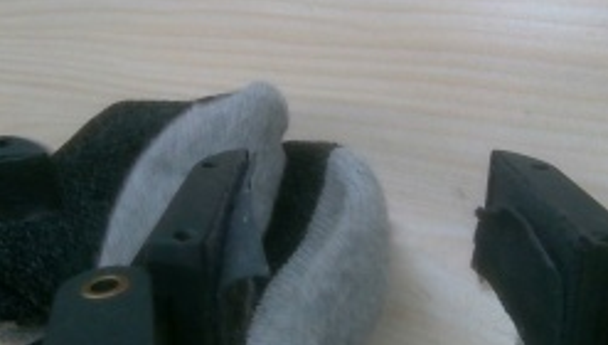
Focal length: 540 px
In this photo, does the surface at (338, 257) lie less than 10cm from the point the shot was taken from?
no
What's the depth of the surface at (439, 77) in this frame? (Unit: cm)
about 24.0cm
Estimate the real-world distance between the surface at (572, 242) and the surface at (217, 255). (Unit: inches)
about 1.9in
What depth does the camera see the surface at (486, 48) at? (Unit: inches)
about 9.4in
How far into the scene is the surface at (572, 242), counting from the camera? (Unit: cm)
about 7.2cm
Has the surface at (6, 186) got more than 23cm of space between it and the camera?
no
